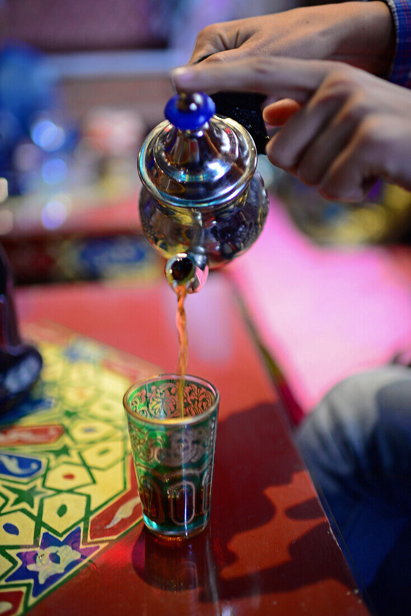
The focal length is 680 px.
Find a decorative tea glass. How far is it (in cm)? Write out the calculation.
Location: (173, 451)
Opposite edges: (170, 374), (177, 538)
Apparent size = sqrt((177 - 170)**2 + (538 - 374)**2) = 164 px
Physical size ~ 10.2 cm
Depth = focal length * physical size / apparent size = 680 * 10.2 / 164 = 42.3 cm
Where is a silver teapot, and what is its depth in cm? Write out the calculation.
Location: (199, 190)
Opposite edges: (197, 92), (201, 287)
Apparent size = sqrt((201 - 197)**2 + (287 - 92)**2) = 195 px
Physical size ~ 12.6 cm
Depth = focal length * physical size / apparent size = 680 * 12.6 / 195 = 43.9 cm
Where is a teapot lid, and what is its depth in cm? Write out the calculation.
Location: (196, 155)
Opposite edges: (140, 153), (256, 158)
Apparent size = sqrt((256 - 140)**2 + (158 - 153)**2) = 116 px
Physical size ~ 7.3 cm
Depth = focal length * physical size / apparent size = 680 * 7.3 / 116 = 42.8 cm
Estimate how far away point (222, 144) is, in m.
0.436
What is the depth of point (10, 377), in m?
0.565
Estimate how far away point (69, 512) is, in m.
0.458
